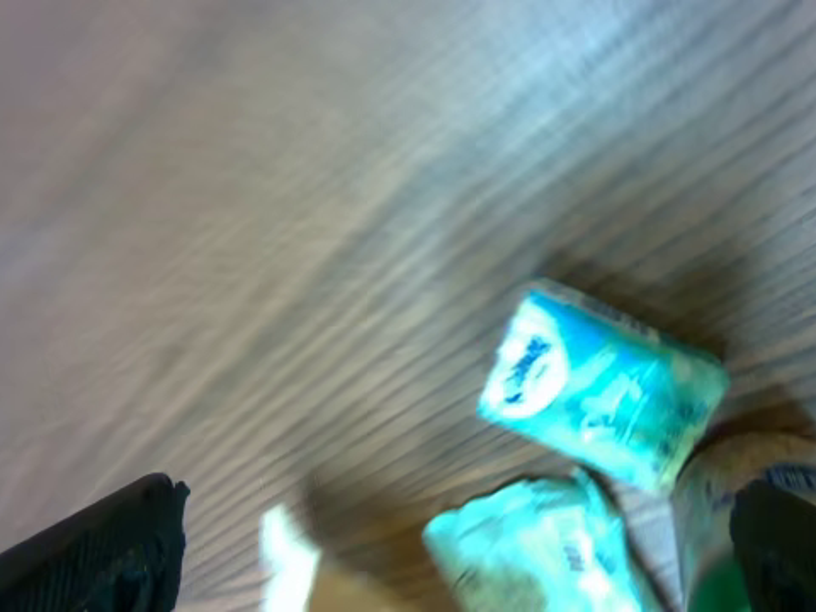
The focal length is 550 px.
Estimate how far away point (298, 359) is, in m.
0.249
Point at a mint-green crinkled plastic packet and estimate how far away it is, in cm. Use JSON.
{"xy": [531, 553], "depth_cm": 21.8}
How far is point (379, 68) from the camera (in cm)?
20.6
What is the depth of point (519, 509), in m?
0.226
